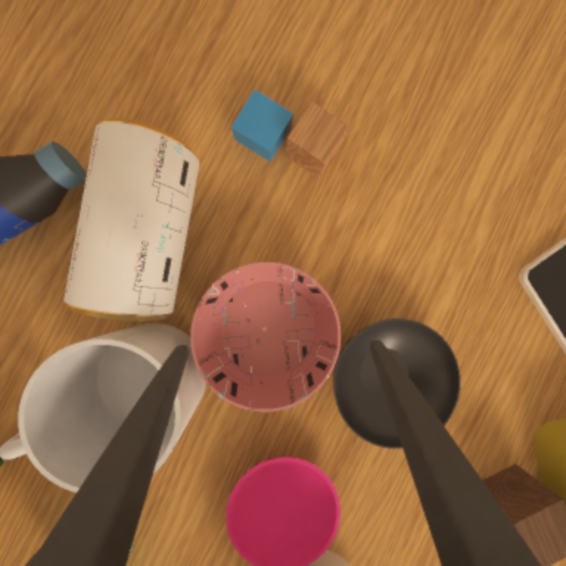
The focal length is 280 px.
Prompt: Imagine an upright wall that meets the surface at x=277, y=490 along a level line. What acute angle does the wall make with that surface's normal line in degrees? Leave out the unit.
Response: 0

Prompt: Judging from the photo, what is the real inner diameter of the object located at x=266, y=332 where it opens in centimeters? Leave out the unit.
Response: 10

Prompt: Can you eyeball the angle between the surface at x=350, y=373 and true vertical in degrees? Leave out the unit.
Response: 59

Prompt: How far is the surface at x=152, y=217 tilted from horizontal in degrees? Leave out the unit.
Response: 39

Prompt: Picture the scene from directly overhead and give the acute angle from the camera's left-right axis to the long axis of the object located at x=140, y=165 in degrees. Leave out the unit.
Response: 80

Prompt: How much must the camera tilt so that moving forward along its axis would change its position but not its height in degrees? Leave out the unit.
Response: 88

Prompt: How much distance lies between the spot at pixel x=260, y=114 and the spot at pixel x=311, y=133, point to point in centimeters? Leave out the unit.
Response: 5

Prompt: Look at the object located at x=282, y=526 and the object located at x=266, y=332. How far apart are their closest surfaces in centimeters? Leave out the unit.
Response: 5

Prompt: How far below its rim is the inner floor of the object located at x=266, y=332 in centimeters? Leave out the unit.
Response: 4

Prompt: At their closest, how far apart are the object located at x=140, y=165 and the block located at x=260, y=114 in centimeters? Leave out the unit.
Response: 4

